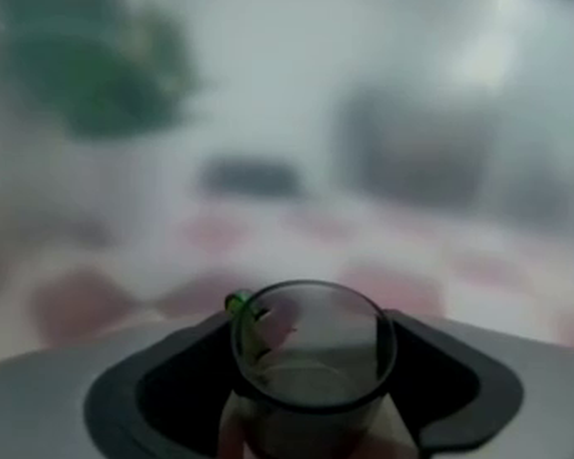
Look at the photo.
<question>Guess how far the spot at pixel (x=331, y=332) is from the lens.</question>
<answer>~9.7 cm</answer>
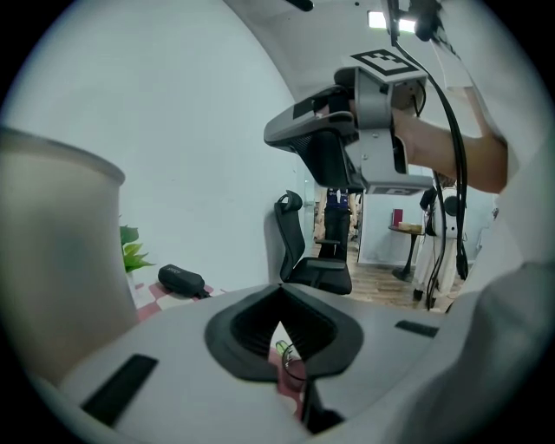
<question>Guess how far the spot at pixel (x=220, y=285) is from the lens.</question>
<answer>~56.4 cm</answer>
